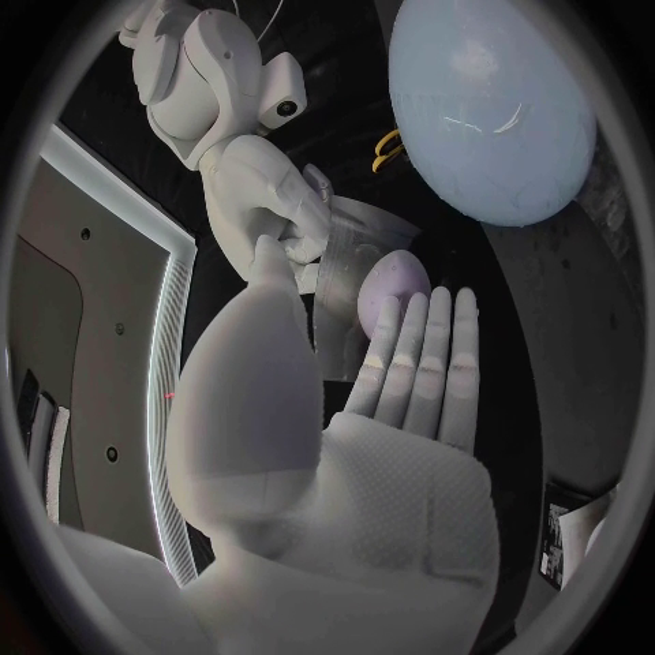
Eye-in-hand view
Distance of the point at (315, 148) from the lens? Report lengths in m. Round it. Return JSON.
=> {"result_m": 0.88}
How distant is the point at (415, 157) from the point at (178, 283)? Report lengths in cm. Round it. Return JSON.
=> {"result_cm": 176}
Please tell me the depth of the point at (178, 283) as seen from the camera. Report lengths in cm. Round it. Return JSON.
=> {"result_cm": 123}
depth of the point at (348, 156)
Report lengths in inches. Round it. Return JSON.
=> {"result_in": 31}
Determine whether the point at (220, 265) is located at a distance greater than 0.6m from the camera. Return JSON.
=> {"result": true}
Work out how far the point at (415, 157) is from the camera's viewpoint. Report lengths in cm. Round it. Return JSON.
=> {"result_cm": 11}
